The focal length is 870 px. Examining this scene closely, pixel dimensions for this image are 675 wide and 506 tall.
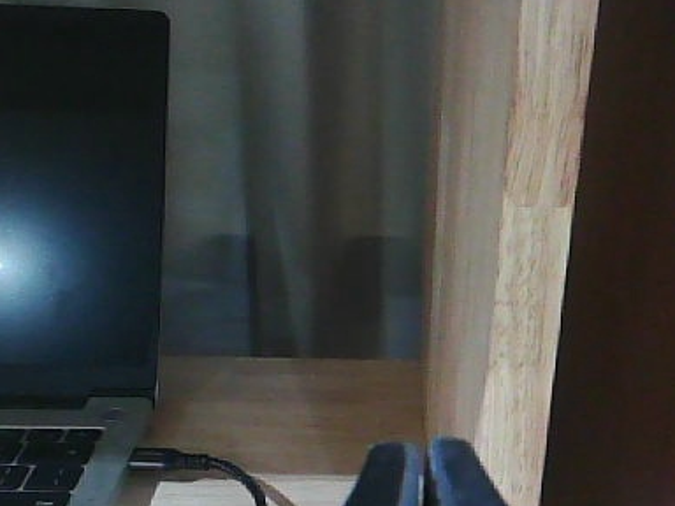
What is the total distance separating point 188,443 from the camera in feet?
1.574

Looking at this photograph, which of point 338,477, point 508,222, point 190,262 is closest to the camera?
point 508,222

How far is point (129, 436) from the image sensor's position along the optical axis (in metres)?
0.465

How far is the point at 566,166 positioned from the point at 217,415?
1.101ft

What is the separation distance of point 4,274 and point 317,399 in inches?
7.44

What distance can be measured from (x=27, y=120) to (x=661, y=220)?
0.347m

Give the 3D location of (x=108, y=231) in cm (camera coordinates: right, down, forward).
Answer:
(-12.8, -1.2, 50.6)

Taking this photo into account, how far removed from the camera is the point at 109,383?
507mm

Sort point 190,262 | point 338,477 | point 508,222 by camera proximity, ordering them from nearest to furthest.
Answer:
point 508,222 < point 338,477 < point 190,262

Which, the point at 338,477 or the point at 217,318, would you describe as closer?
the point at 338,477

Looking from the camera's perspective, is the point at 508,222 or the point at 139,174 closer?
the point at 508,222

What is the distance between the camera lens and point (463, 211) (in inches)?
12.44

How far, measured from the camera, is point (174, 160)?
1.982ft

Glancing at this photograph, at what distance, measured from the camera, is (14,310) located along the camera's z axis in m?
0.503

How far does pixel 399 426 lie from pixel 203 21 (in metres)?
0.289

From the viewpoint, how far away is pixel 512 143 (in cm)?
22.3

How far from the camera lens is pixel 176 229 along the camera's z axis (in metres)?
0.621

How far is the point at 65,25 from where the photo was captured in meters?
0.488

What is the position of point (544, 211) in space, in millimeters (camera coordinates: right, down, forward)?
(55, -11, 229)

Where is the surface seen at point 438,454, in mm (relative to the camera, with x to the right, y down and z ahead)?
(13, 26, 110)

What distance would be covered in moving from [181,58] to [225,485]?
28.6cm

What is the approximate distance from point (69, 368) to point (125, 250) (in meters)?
0.073

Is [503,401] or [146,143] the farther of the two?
[146,143]
